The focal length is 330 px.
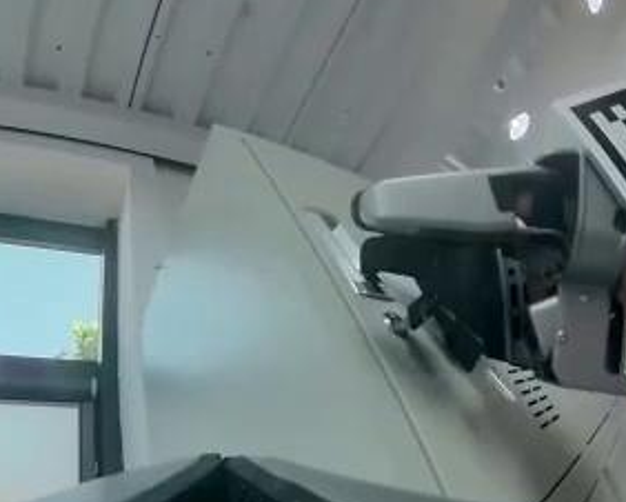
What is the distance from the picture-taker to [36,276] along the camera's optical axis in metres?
0.890

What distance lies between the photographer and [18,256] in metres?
0.906

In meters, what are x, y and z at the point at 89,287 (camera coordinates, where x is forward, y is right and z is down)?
(0.984, -0.760, 0.113)

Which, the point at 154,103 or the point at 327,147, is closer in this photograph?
the point at 154,103

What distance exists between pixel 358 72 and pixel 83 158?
4.154 ft

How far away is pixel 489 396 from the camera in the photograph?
0.750 ft

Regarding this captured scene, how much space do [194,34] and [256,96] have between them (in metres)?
0.380

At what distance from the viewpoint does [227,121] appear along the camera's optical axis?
1463mm

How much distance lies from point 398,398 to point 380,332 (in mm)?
47

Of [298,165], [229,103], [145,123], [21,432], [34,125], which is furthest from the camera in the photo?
[229,103]

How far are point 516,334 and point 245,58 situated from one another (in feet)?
4.755

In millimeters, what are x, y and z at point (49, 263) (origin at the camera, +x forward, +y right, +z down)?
(965, -927, 21)

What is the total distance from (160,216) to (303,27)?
1006mm

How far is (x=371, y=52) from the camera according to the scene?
1.524 metres

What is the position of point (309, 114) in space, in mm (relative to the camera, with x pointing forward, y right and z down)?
(1613, 1, -657)

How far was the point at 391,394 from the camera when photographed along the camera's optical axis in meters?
0.173

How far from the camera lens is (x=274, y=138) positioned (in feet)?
5.327

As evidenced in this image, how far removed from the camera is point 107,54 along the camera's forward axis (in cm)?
105.0

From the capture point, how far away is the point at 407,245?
9.42 inches

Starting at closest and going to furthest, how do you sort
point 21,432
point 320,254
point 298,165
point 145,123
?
point 320,254 → point 298,165 → point 21,432 → point 145,123

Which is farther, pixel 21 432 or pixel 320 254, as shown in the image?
pixel 21 432

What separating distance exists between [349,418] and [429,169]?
5.681 ft

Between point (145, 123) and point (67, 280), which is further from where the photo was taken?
point (145, 123)
